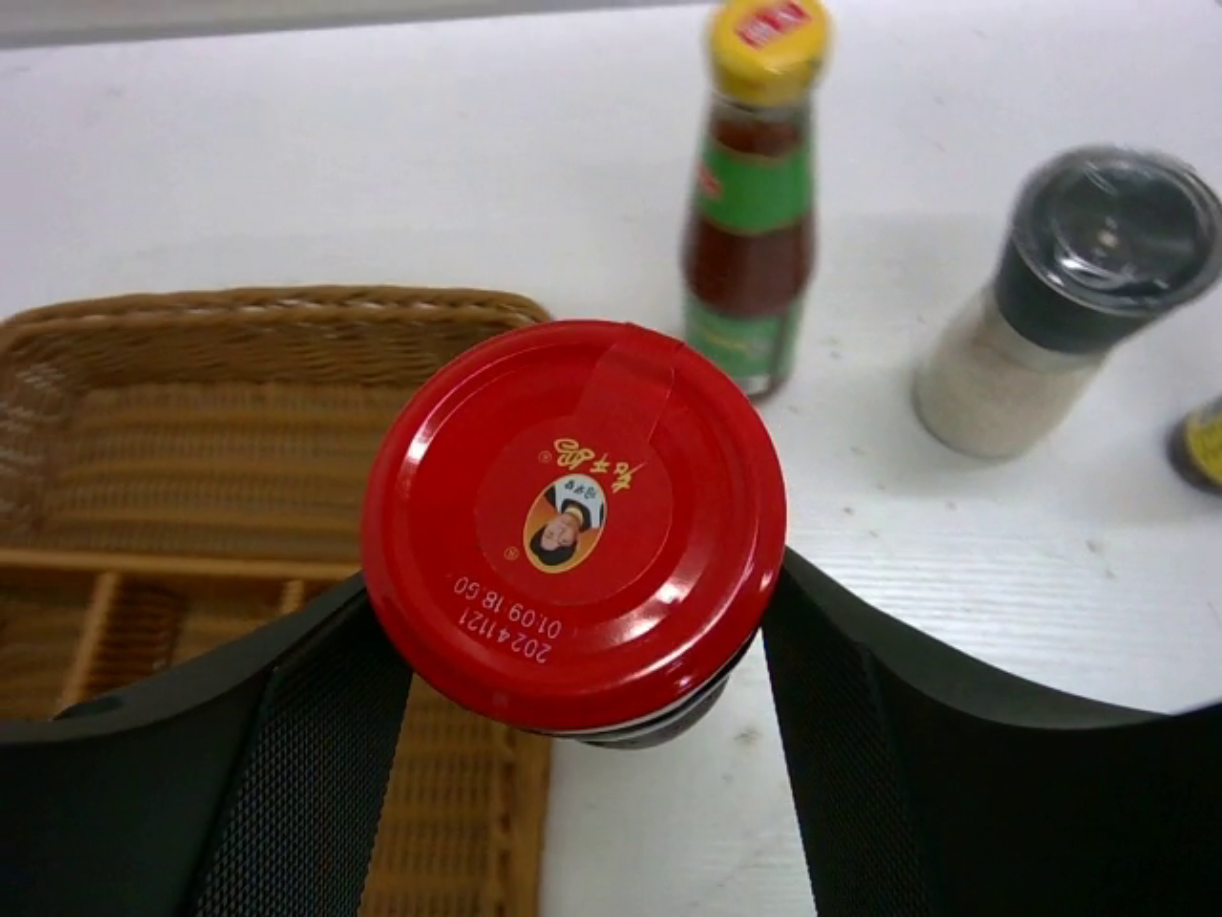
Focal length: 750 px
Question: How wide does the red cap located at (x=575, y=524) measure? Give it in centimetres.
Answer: I'd put it at 6.4 cm.

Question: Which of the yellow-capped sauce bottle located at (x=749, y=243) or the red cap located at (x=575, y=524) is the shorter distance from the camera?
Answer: the red cap

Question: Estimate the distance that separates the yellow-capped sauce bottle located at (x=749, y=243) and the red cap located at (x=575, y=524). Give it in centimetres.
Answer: That's roughly 17.0 cm.

